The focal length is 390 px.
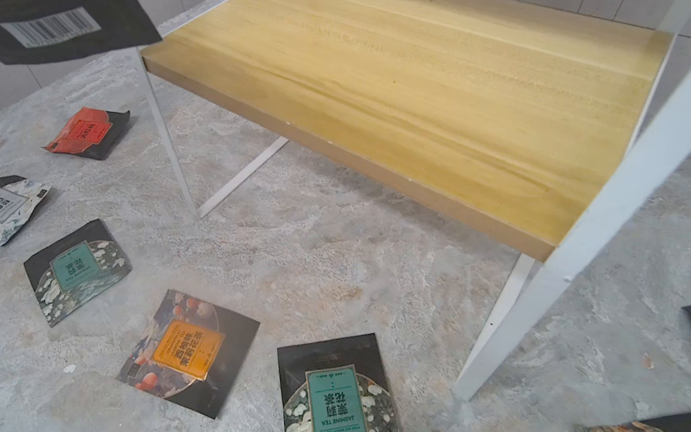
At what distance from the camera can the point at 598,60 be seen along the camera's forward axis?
0.247m

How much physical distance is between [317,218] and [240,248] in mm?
82

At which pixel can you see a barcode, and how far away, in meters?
(51, 27), 0.176 meters

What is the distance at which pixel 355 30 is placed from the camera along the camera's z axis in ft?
0.927

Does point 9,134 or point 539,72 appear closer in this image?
point 539,72

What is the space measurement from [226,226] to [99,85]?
1.218 feet

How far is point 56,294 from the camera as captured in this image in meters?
0.330

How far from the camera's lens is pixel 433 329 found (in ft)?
1.038

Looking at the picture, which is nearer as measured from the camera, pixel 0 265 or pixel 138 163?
pixel 0 265

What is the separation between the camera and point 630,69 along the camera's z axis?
0.240 meters

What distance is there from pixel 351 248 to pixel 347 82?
166 mm

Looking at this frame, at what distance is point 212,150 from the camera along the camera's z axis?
46.0 cm

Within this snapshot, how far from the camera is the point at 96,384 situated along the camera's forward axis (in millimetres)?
281

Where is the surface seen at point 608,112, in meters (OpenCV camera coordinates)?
(0.133, -0.048, 0.215)

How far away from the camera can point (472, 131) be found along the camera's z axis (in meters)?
0.207

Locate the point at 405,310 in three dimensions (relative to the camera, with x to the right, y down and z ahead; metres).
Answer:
(0.047, 0.075, 0.326)

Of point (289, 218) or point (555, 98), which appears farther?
point (289, 218)

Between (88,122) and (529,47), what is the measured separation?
50.1 cm
